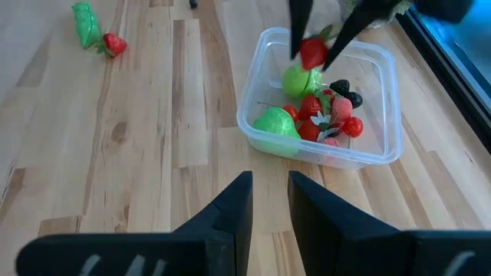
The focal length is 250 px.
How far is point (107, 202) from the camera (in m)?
0.263
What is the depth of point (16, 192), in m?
0.262
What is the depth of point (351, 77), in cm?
37.5
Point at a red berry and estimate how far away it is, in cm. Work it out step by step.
Location: (351, 127)
Opposite edges: (344, 122), (362, 131)
Size in the image = √((362 - 344)² + (131 - 122)²) = 20 px
True size ≈ 2.4 cm
Distance = focal length · true size / size in the image = 250 · 2.4 / 20 = 30.0 cm
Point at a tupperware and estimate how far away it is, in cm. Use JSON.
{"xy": [355, 152], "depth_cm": 25.0}
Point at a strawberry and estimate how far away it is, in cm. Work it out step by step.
Location: (311, 106)
Opposite edges: (299, 111), (319, 101)
Size in the image = √((319 - 299)² + (111 - 101)²) = 22 px
True size ≈ 2.7 cm
Distance = focal length · true size / size in the image = 250 · 2.7 / 22 = 30.7 cm
